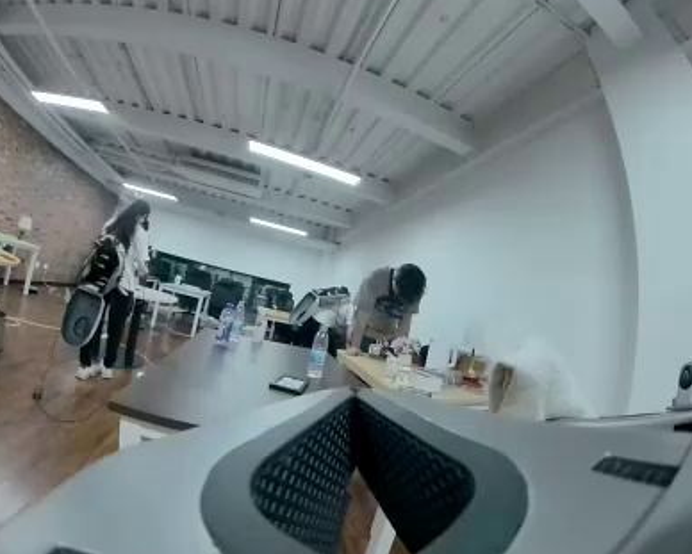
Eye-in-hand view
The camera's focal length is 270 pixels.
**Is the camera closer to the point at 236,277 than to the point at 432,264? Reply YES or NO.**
NO

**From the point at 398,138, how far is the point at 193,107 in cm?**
259 centimetres

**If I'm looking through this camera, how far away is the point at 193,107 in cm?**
275 centimetres

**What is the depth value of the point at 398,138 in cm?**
286 centimetres

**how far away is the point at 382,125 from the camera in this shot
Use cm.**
271 centimetres

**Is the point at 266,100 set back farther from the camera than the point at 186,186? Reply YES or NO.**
NO

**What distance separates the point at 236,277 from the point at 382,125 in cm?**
388 centimetres

